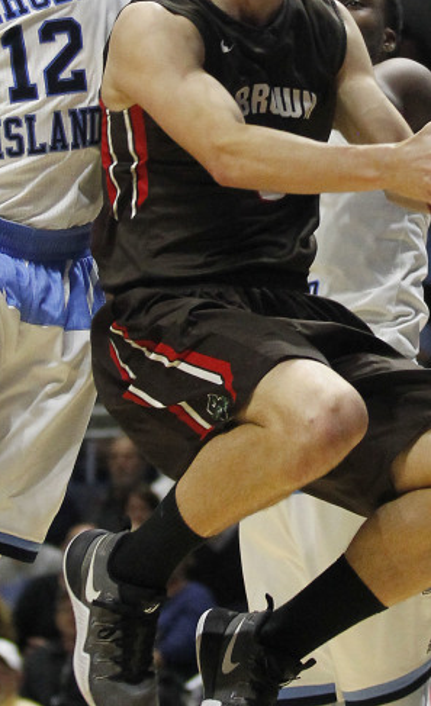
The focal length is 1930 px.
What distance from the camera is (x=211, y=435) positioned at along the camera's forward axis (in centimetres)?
447

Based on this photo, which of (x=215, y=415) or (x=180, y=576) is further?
(x=180, y=576)

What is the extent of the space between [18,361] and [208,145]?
0.91m

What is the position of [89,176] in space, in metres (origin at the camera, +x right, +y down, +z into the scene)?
(-0.33, -0.46, 5.02)

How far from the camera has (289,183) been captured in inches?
163

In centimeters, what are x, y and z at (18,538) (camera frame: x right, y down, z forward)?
(-50, 47, 489)

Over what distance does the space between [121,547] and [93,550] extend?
0.14 m

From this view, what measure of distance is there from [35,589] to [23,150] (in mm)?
5723

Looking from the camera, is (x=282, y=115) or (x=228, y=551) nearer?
(x=282, y=115)

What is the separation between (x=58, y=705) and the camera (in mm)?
9616

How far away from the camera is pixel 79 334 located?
4948mm

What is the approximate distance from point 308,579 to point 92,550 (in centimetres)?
81

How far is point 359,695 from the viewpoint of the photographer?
16.8 ft

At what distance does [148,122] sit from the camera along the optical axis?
463 centimetres

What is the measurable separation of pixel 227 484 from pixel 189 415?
19cm

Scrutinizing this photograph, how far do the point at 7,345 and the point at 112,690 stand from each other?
894 mm

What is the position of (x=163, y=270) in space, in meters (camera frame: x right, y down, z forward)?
(-0.13, -0.20, 4.63)

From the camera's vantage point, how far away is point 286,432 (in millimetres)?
4227

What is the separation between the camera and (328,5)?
16.1 feet

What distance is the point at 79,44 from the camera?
4940 mm

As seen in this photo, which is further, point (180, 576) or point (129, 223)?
point (180, 576)
